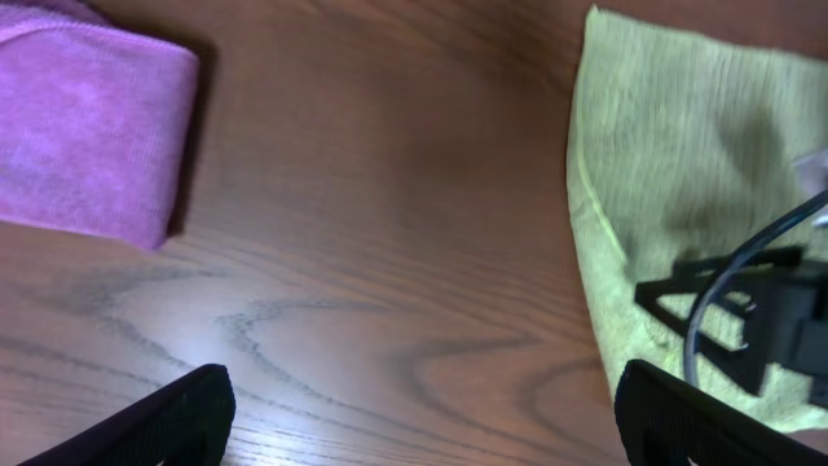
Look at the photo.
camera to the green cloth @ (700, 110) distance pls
about 32.7 cm
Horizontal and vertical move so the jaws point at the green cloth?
22.2 cm right, 1.6 cm up
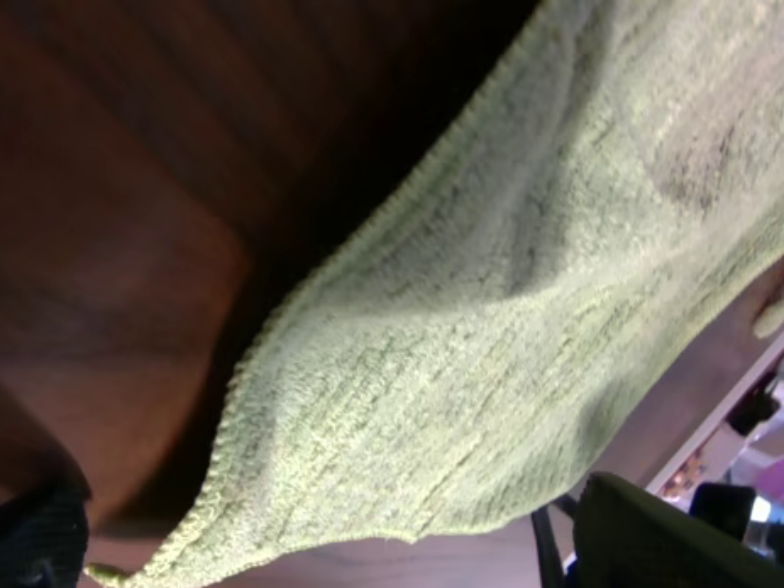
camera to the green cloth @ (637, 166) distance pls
about 13.9 cm
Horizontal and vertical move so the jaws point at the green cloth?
8.1 cm right, 4.3 cm up
